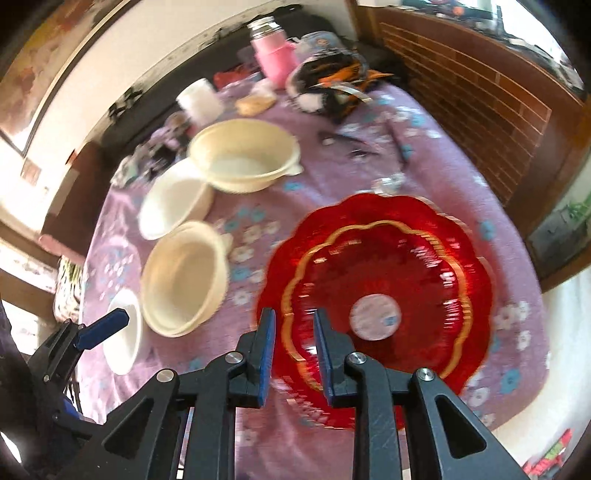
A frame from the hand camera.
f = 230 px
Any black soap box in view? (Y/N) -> N
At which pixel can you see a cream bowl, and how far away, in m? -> column 185, row 276, 0.30m
